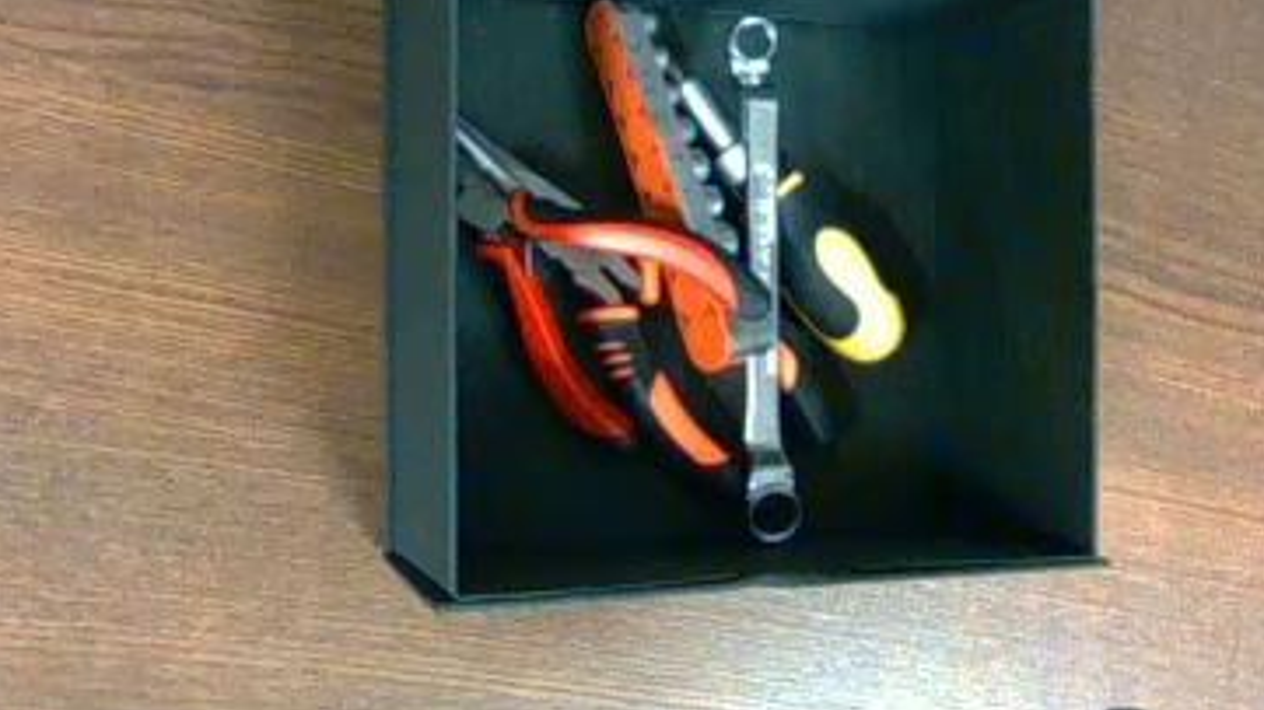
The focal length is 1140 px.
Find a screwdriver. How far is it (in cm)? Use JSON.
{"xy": [842, 302], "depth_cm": 36.4}
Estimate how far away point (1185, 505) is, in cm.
44.1
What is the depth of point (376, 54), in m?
0.352
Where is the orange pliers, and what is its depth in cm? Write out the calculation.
Pixel: (516, 211)
Edge pixels: (550, 394), (637, 222)
Size in pixels = sqrt((637 - 550)^2 + (394 - 222)^2) = 193 px
Actual size: about 6.1 cm
Distance = focal length * actual size / size in pixels = 1140 * 6.1 / 193 = 36.0 cm
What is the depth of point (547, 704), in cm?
36.7
